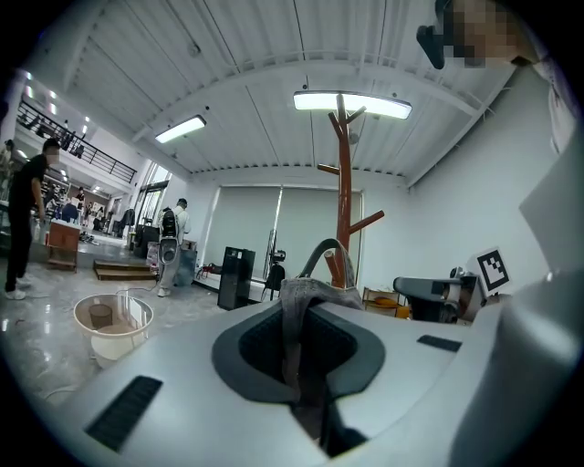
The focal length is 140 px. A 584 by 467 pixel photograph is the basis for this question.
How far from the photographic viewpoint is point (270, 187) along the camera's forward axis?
3.09 meters

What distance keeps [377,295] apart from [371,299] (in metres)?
0.12

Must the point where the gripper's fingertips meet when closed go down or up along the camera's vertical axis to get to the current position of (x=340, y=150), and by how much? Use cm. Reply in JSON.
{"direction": "up", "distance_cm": 29.9}

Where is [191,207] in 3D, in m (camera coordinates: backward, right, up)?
(-3.138, -2.691, 0.675)

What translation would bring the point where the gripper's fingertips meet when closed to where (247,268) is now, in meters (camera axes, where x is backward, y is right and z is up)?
(-2.117, -0.769, -0.553)

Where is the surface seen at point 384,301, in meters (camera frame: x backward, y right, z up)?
(-1.863, 1.496, -1.120)

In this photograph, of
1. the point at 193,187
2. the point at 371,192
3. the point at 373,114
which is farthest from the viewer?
the point at 193,187

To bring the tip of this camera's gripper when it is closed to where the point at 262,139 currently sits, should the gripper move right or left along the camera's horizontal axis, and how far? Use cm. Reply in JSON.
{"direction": "left", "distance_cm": 53.1}

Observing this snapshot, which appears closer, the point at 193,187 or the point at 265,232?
the point at 265,232

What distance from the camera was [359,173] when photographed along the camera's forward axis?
2.53 meters

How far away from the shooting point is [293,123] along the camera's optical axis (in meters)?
1.71

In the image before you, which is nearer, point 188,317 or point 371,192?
point 188,317

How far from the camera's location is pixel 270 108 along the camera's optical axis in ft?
4.87

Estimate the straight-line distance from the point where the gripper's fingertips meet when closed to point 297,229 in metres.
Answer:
2.69

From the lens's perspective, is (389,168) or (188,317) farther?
(389,168)

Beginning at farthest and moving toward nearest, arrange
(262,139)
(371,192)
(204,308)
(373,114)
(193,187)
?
(193,187)
(371,192)
(262,139)
(204,308)
(373,114)

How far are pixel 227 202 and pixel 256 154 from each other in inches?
54.71

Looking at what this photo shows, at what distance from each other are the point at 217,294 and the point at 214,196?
233.5 centimetres

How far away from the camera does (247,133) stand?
77.09 inches

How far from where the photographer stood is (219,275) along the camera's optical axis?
258.2 centimetres

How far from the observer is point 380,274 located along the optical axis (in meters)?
2.22

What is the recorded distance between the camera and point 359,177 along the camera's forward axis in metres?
2.53

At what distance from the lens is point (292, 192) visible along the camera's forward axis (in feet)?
9.79

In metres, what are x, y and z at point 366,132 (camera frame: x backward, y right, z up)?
(-1.617, 1.082, 1.477)

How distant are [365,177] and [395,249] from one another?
154.6cm

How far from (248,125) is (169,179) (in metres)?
3.86

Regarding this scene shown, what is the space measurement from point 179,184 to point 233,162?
2.22m
